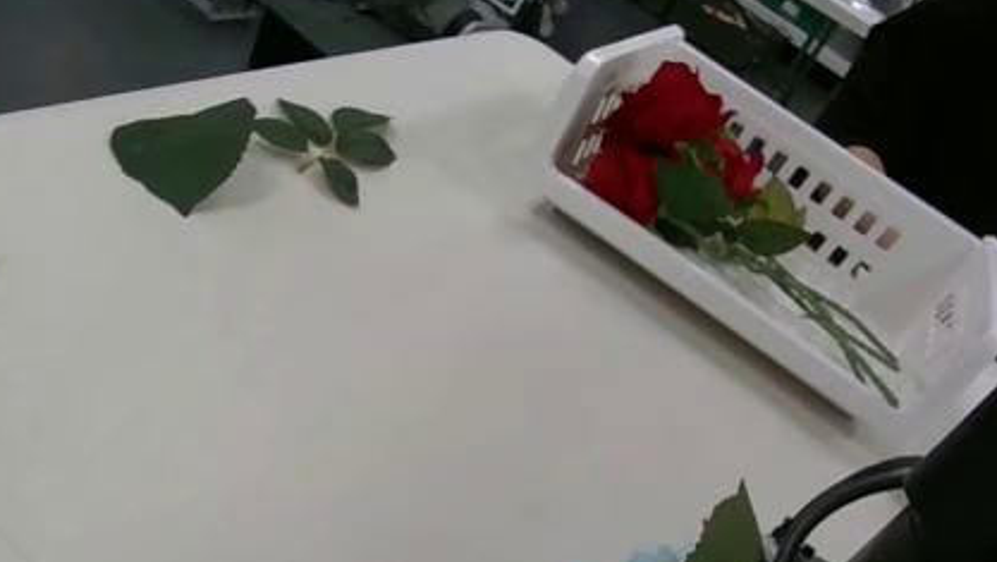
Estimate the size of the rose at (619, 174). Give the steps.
Physical size ≈ 5.6 cm
Opposite edges: (594, 159), (656, 196)
Size in pixels = √((656 − 594)² + (196 − 159)²) = 72 px
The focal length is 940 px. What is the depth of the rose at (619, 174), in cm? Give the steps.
Distance = focal length × physical size ÷ size in pixels = 940 × 5.6 ÷ 72 = 73.1 cm
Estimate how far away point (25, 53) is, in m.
2.082
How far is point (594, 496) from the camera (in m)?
0.520
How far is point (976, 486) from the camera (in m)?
0.241
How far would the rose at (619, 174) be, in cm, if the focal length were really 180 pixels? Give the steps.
Distance = focal length × physical size ÷ size in pixels = 180 × 5.6 ÷ 72 = 14.0 cm
